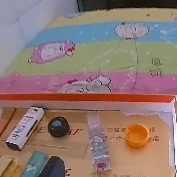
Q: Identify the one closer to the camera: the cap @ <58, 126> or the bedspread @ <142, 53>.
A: cap
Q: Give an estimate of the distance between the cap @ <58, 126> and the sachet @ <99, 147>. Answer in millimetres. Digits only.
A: 76
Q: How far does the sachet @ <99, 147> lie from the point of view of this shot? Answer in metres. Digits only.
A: 0.222
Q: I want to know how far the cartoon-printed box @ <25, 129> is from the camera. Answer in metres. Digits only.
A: 0.279
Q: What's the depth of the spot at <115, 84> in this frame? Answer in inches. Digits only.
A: 13.4
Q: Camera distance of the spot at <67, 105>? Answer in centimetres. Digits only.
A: 30.7
